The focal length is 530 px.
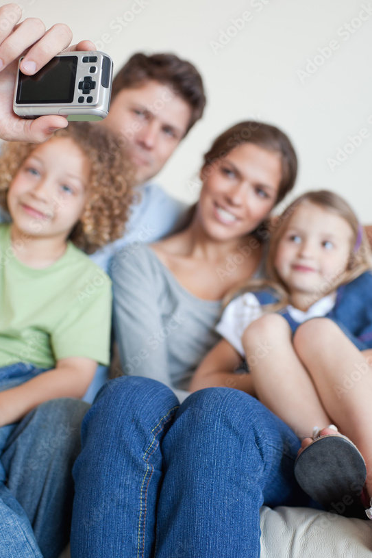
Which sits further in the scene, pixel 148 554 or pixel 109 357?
pixel 109 357

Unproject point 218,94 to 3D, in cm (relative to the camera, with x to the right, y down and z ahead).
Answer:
(12, -66, 187)

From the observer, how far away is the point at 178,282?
4.31ft

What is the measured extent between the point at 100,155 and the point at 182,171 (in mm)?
748

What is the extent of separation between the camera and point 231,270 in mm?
1370

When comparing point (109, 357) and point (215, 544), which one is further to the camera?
point (109, 357)

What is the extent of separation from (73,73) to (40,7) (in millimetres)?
1672

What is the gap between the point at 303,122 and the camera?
1767 mm

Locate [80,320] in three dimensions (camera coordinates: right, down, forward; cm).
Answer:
(-23, 9, 113)

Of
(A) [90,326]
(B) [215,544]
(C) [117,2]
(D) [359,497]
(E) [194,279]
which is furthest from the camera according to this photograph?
(C) [117,2]

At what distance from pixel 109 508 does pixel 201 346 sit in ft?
2.05

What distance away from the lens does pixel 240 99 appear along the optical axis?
1.84m

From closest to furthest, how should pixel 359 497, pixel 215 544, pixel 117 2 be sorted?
pixel 215 544 < pixel 359 497 < pixel 117 2

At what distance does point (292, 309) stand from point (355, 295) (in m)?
0.15

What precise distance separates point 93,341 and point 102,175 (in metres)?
0.39

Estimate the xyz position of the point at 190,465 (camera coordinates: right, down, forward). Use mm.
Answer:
(6, 238, 681)

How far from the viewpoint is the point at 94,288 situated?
1.19 metres

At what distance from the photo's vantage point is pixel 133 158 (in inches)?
56.6

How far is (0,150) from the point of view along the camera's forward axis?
1305mm

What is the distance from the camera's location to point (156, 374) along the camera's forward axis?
116cm

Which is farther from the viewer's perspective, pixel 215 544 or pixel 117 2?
pixel 117 2

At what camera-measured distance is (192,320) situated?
127 cm

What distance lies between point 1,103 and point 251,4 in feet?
4.39
